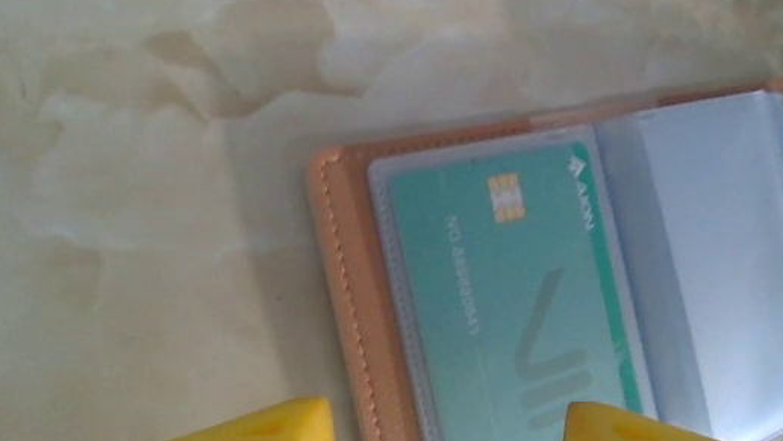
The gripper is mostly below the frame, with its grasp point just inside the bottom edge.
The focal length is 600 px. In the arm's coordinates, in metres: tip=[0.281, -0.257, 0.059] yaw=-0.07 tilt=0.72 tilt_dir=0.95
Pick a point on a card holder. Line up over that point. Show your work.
Card holder: at (664, 249)
Spot straight below the gripper: (376, 394)
Error right in the picture ≈ 0.076 m
Error up in the picture ≈ 0.033 m
Picture right, in the arm's axes = (cos(yaw), sin(yaw)) = (cos(-0.07), sin(-0.07)) = (0.998, -0.070)
Picture up, in the arm's axes = (-sin(yaw), cos(yaw)) = (0.070, 0.998)
Move = error right × picture right + error up × picture up = 0.076 × (0.998, -0.070) + 0.033 × (0.070, 0.998) = (0.078, 0.028) m
Goal = tip + move = (0.281, -0.257) + (0.078, 0.028) = (0.359, -0.229) m
Length of the move = √(0.078² + 0.028²) = 0.083 m
Lined up already (within 0.02 m)? 0.083 ≥ 0.02, so no
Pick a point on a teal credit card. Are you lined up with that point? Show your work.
Teal credit card: at (526, 328)
Spot straight below the gripper: (376, 394)
Error right in the picture ≈ 0.035 m
Error up in the picture ≈ 0.013 m
Picture right, in the arm's axes = (cos(yaw), sin(yaw)) = (cos(-0.07), sin(-0.07)) = (0.998, -0.070)
Picture up, in the arm's axes = (-sin(yaw), cos(yaw)) = (0.070, 0.998)
Move = error right × picture right + error up × picture up = 0.035 × (0.998, -0.070) + 0.013 × (0.070, 0.998) = (0.036, 0.011) m
Goal = tip + move = (0.281, -0.257) + (0.036, 0.011) = (0.317, -0.246) m
Length of the move = √(0.036² + 0.011²) = 0.038 m
Lined up (within 0.02 m)? 0.038 ≥ 0.02, so no
